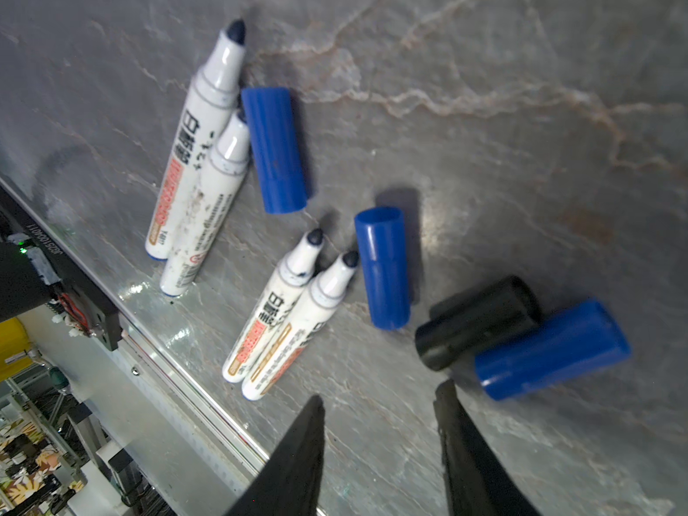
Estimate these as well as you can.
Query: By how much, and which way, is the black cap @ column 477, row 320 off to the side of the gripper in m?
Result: Right by 0.026 metres
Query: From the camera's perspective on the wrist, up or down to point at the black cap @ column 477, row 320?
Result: Up
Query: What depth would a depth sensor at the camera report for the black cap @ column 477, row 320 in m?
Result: ~0.077 metres
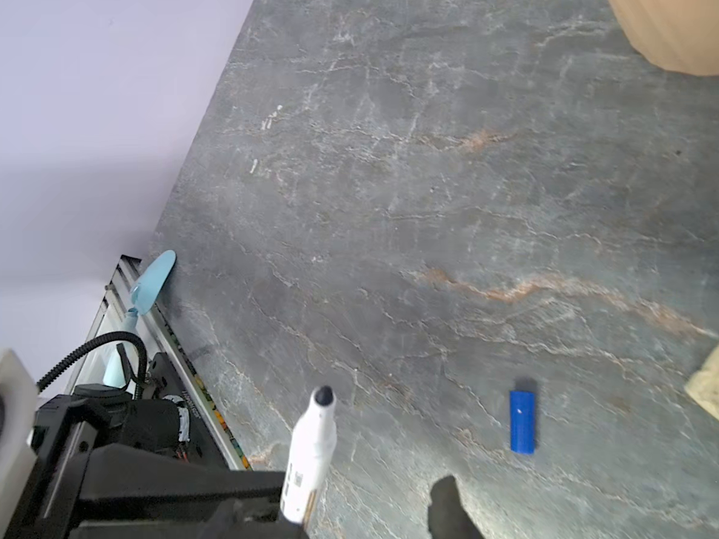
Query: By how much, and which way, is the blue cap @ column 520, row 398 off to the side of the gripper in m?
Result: Right by 0.112 metres
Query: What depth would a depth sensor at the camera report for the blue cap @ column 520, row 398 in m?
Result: ~0.246 metres
